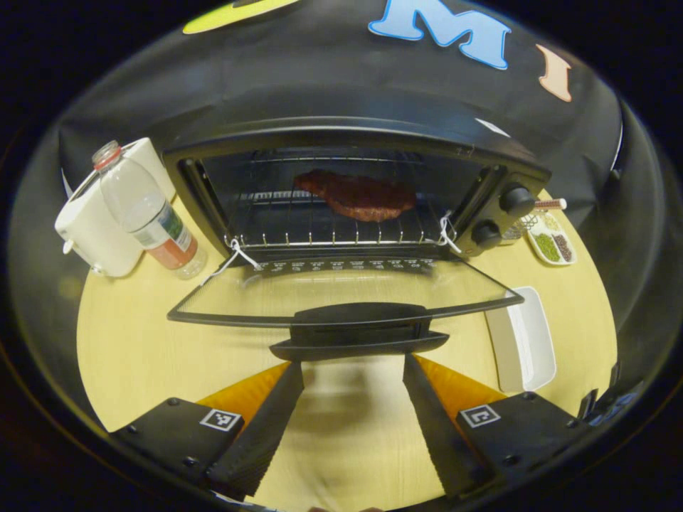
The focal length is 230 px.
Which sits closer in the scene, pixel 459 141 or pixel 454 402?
pixel 454 402

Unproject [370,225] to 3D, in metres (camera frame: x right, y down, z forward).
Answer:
(0.030, -0.037, 0.238)

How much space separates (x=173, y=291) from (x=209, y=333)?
8.8cm

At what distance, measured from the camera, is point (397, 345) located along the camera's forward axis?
12.5 centimetres

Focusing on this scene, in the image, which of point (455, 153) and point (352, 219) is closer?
point (455, 153)

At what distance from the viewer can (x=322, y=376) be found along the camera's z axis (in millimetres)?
192

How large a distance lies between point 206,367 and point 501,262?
417 millimetres

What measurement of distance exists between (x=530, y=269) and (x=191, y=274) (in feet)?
1.64

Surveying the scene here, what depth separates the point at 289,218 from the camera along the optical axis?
0.783 ft

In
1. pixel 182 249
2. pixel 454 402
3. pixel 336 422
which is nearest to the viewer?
pixel 454 402

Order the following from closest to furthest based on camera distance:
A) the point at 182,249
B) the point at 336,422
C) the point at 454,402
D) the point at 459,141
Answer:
the point at 454,402
the point at 459,141
the point at 336,422
the point at 182,249

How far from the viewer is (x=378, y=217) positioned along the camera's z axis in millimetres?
228

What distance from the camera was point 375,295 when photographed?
0.24 metres

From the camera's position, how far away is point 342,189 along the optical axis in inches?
9.37

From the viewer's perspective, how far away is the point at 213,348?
20.0 cm

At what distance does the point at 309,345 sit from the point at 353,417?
0.13 metres

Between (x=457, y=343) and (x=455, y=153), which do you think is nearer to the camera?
(x=455, y=153)

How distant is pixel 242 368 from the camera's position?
191mm

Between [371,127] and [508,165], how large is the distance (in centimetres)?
10.4

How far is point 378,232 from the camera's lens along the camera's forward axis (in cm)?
23.3

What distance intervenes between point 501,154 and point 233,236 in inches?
9.71

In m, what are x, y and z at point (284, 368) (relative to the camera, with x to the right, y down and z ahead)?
(-0.038, 0.082, 0.127)

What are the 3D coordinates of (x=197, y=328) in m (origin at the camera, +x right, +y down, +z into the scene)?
(-0.166, 0.093, 0.212)
